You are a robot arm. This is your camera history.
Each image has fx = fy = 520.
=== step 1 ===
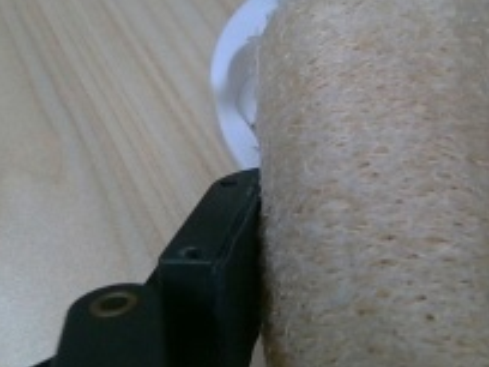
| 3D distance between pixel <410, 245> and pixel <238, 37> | 9 centimetres. |
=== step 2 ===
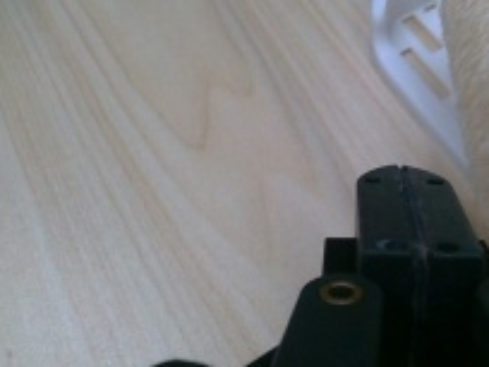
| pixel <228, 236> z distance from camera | 15 centimetres. |
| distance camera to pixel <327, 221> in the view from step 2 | 14 centimetres. |
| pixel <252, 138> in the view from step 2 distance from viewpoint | 16 centimetres. |
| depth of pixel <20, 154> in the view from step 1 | 14 centimetres. |
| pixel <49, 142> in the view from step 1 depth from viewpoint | 14 centimetres. |
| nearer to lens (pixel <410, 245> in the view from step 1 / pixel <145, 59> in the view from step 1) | Pixel <410, 245> in the view from step 1. |
